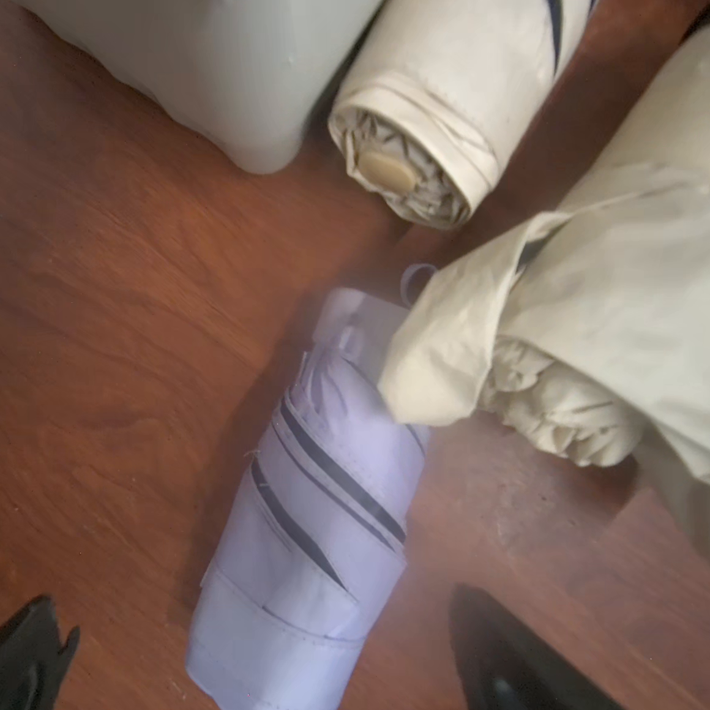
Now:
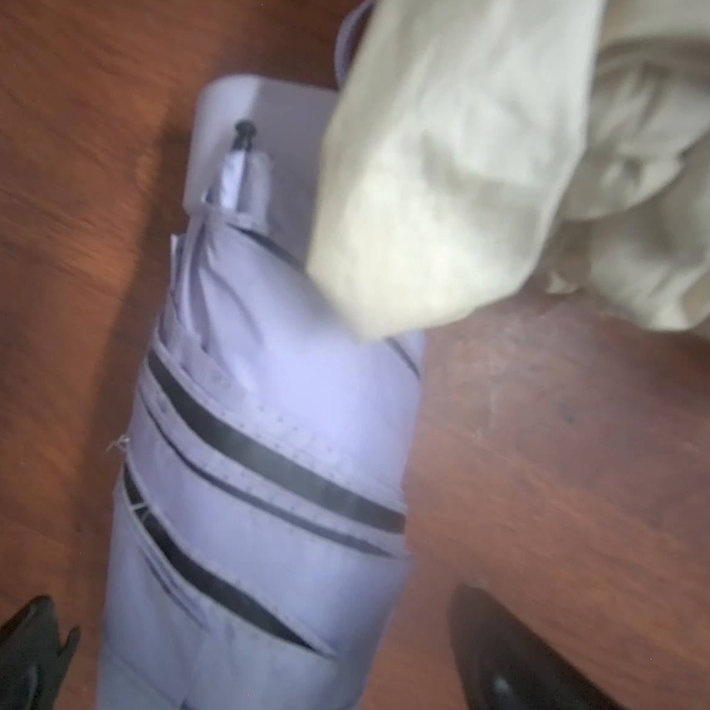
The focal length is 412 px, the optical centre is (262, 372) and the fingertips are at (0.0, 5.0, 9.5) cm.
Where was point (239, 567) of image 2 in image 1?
[314, 527]
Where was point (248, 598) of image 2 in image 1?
[315, 546]
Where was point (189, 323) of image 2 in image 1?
[309, 397]
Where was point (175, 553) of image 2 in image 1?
[281, 513]
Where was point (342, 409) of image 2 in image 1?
[379, 457]
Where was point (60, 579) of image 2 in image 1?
[173, 539]
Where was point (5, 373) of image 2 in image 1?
[181, 402]
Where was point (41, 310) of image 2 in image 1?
[212, 371]
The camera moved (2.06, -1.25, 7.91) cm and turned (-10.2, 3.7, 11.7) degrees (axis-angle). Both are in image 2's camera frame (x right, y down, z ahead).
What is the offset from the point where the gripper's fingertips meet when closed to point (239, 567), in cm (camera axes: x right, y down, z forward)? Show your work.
Same point in image 1: (314, 527)
Lens distortion: small
With the camera's turn undone = (314, 527) rotated by (10.2, -3.7, -11.7) degrees = (307, 437)
Disparity in y = 437 - 567 = -130 px
Pixels from centre = 437 - 372 = 65 px
Depth = (focal length * move down - pixels from centre * move ahead) / disparity = (412 * (-1.25) - 65 * 7.91) / (-130) = (-515 - 514.15) / (-130) = -1029.15 / (-130) = 7.9 cm
Right of the camera ~ -0.4 cm
Down from the camera ~ 3.5 cm
Offset = (right, down, depth) - fingertips = (-0.4, 3.5, 7.9) - (0.0, 5.0, 9.5) = (-0.4, -1.5, -1.6) cm
Between the fingers? no
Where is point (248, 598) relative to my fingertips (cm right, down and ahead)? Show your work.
Same point in image 1: (315, 546)
Lens distortion: small
With the camera's turn undone = (315, 546) rotated by (10.2, -3.7, -11.7) degrees = (311, 454)
Disparity in y = 454 - 598 = -144 px
Pixels from centre = 454 - 372 = 82 px
Depth = (focal length * move down - pixels from centre * move ahead) / disparity = (412 * (-1.25) - 82 * 7.91) / (-144) = (-515 - 648.62) / (-144) = -1163.62 / (-144) = 8.1 cm
Right of the camera ~ -0.3 cm
Down from the camera ~ 4.1 cm
Offset = (right, down, depth) - fingertips = (-0.3, 4.1, 8.1) - (0.0, 5.0, 9.5) = (-0.3, -0.9, -1.4) cm
Between the fingers? maybe
